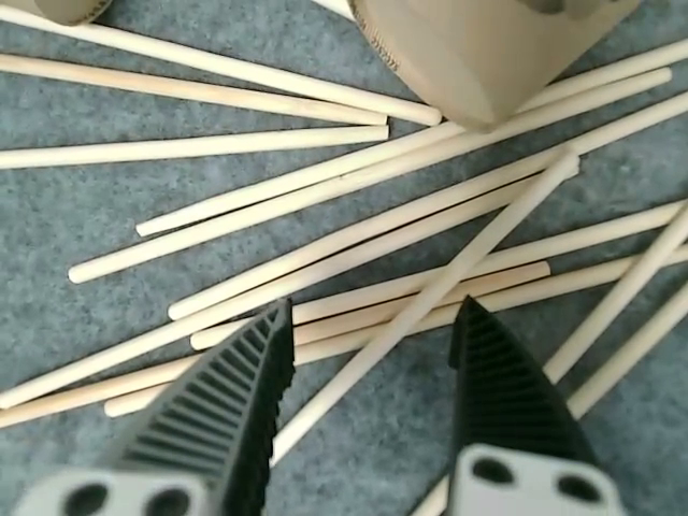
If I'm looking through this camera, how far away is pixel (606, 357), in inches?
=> 5.3in
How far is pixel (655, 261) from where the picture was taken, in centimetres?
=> 12.6cm
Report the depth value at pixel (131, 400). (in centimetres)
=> 14.0cm
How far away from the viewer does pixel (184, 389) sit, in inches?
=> 3.8in
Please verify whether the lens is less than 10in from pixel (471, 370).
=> Yes
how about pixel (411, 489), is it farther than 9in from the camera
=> No
